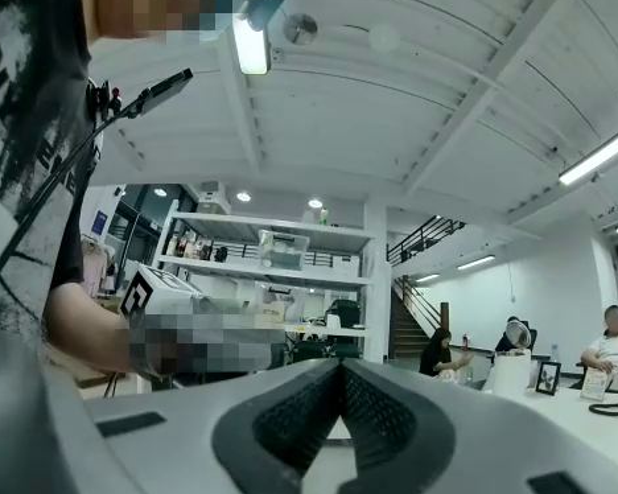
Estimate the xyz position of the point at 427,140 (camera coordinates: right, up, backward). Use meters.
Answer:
(1.191, 1.152, -1.725)

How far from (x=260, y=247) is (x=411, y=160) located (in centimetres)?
192.7

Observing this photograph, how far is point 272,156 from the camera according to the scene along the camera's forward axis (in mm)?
2397

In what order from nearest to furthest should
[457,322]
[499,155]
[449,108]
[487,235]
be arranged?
[449,108] → [499,155] → [487,235] → [457,322]

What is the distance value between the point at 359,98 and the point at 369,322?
7.063 ft

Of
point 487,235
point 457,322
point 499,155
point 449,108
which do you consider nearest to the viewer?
point 449,108

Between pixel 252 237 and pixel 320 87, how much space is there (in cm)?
156.9

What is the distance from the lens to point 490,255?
3.278 m

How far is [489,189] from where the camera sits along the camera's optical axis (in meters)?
2.036

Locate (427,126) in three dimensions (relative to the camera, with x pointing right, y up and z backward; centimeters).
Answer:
(110.3, 122.1, -157.3)

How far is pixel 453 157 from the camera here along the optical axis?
5.930 ft

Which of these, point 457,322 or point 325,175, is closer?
point 325,175

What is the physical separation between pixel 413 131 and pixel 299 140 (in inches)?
48.30

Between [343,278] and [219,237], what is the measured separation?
1.520 m

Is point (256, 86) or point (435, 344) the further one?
point (435, 344)

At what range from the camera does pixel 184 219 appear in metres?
1.869

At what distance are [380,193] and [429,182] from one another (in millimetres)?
710

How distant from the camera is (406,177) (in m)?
2.339

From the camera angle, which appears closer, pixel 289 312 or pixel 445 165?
pixel 289 312

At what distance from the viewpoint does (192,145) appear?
2.330 meters

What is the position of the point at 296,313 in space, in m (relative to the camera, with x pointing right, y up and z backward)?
(-0.109, -0.526, -1.534)

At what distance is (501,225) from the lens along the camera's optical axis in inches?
92.18

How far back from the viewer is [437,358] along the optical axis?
1.748 meters
